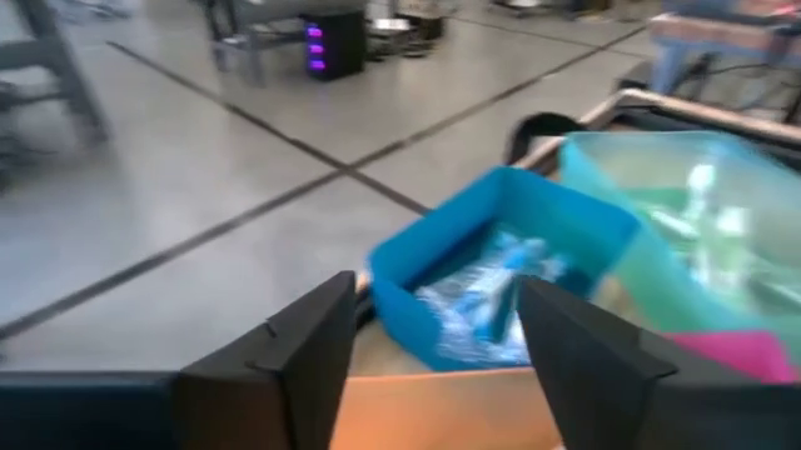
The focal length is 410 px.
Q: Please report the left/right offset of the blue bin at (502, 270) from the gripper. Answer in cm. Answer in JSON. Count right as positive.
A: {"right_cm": 5.7}
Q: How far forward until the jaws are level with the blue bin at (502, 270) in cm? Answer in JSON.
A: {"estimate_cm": 15.3}
